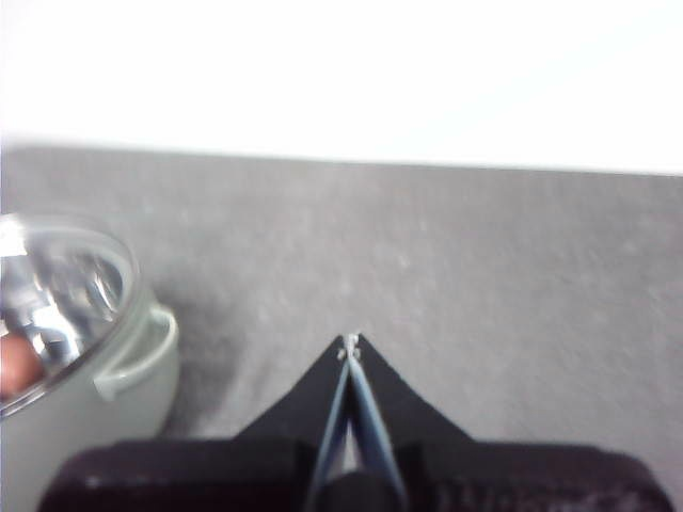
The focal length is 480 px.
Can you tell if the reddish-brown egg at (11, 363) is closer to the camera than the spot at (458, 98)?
yes
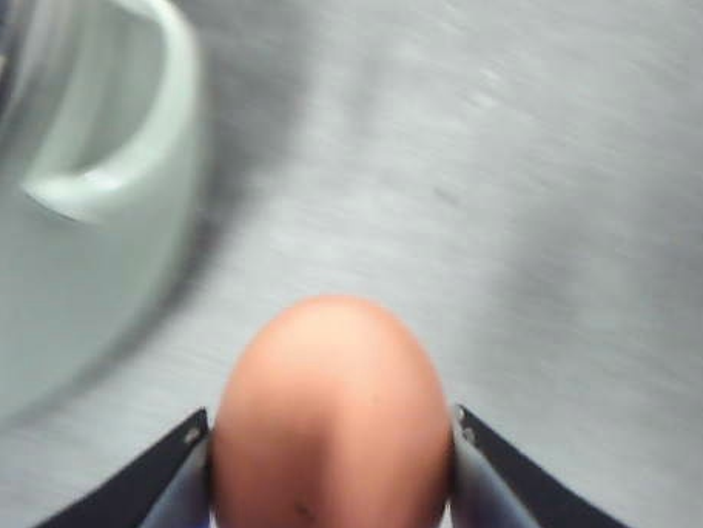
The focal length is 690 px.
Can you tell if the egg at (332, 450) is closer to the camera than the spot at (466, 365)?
yes
